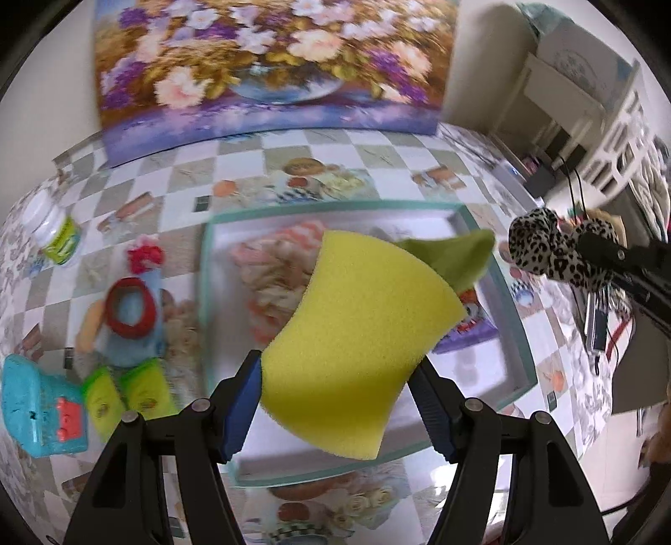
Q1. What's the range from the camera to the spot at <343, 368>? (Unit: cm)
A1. 10.3

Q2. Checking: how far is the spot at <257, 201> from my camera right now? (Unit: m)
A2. 0.269

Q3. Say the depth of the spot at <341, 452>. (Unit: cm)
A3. 9.9

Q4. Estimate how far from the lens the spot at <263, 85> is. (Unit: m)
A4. 0.276

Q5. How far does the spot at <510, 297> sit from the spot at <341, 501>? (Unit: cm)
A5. 25.7

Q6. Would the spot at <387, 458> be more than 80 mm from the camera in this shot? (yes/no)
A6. Yes

